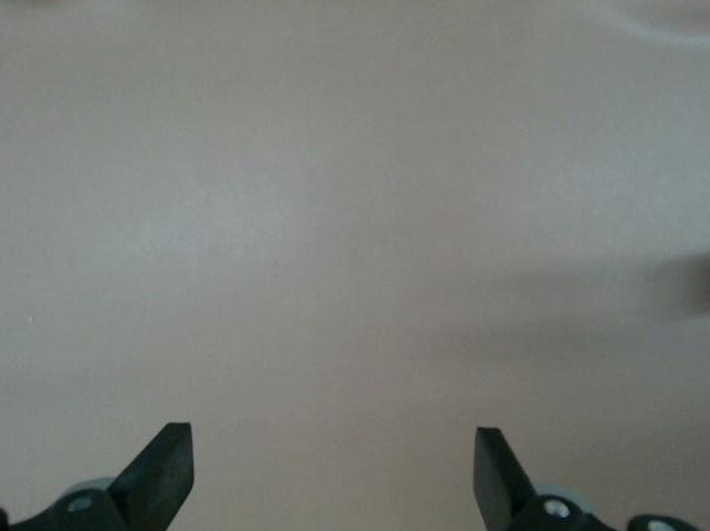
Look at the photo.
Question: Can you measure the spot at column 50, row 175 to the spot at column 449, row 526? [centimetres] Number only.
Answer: 71.3

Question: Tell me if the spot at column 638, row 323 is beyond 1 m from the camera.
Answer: No.

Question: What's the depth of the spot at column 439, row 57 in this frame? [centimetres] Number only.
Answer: 61.3

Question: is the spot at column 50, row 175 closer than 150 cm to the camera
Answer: Yes.

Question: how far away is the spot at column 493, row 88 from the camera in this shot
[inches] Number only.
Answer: 24.1

